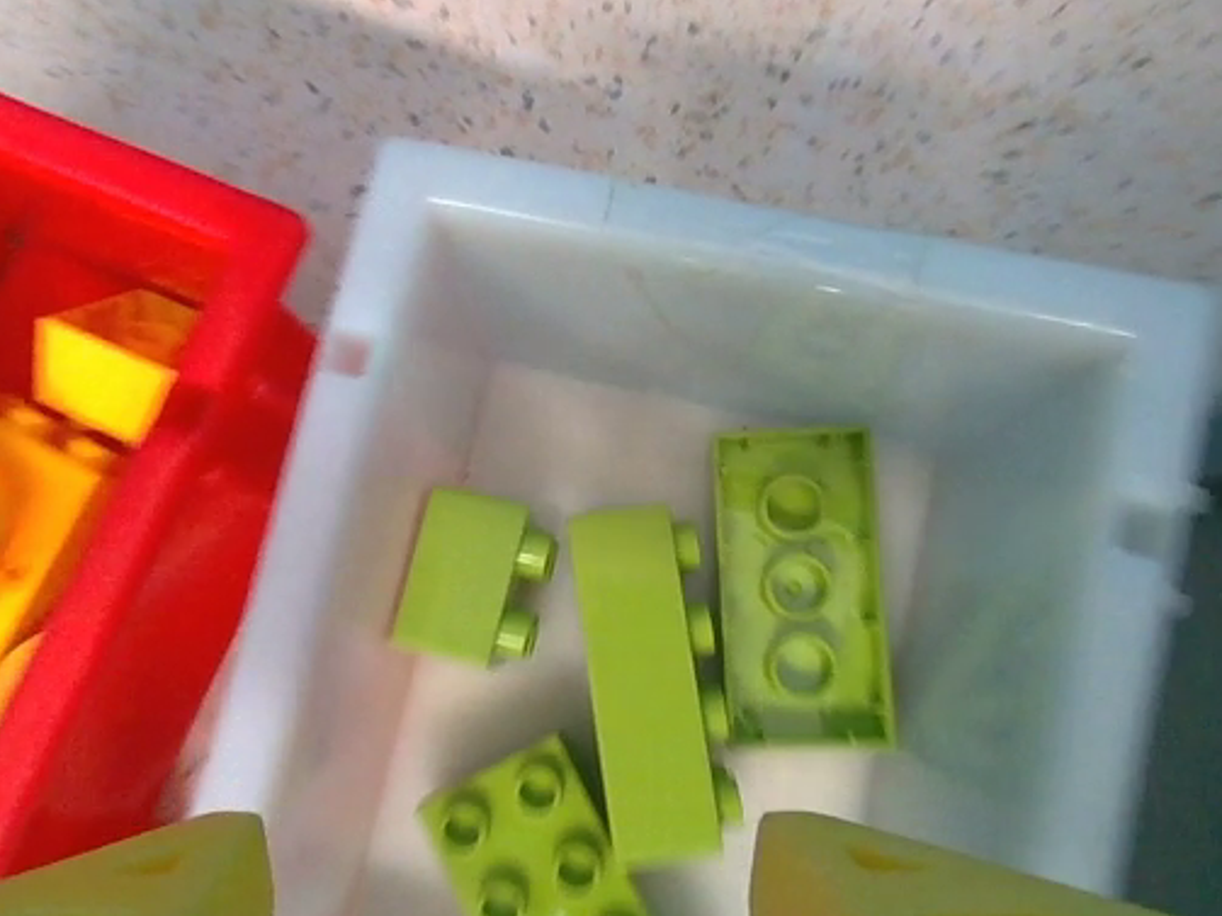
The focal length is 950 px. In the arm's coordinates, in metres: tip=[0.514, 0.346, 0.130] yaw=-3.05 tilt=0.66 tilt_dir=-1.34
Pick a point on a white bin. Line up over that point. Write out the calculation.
White bin: pixel (759, 229)
Where the gripper would land: (559, 777)
Error right in the image ≈ 0.033 m
Error up in the image ≈ 0.080 m
Image right, in the arm's axes = (cos(yaw), sin(yaw)) = (cos(-3.05), sin(-3.05)) = (-0.996, -0.091)
Image up, in the arm's axes = (-sin(yaw), cos(yaw)) = (0.091, -0.996)
Move = error right × image right + error up × image up = 0.033 × (-0.996, -0.091) + 0.080 × (0.091, -0.996) = (-0.026, -0.083) m
Target = tip + move = (0.514, 0.346) + (-0.026, -0.083) = (0.488, 0.263) m
Distance to move = √((-0.026)² + (-0.083)²) = 0.087 m
Lined up before moving (within 0.02 m)? 0.087 ≥ 0.02, so no
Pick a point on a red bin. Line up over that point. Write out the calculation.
Red bin: pixel (200, 375)
Where the gripper would land: (559, 777)
Error right in the image ≈ -0.049 m
Error up in the image ≈ 0.064 m
Image right, in the arm's axes = (cos(yaw), sin(yaw)) = (cos(-3.05), sin(-3.05)) = (-0.996, -0.091)
Image up, in the arm's axes = (-sin(yaw), cos(yaw)) = (0.091, -0.996)
Move = error right × image right + error up × image up = -0.049 × (-0.996, -0.091) + 0.064 × (0.091, -0.996) = (0.055, -0.059) m
Target = tip + move = (0.514, 0.346) + (0.055, -0.059) = (0.569, 0.287) m
Distance to move = √(0.055² + (-0.059)²) = 0.081 m
Lined up before moving (within 0.02 m)? 0.081 ≥ 0.02, so no
